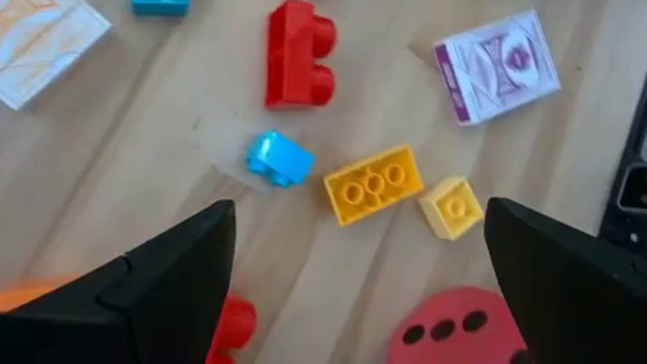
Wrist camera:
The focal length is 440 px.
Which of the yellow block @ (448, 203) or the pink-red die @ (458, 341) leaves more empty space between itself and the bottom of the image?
The yellow block.

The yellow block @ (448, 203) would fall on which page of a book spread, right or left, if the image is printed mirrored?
Left.

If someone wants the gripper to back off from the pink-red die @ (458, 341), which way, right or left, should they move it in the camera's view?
Left.

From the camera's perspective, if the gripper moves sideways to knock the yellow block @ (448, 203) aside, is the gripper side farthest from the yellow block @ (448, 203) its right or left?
Left.

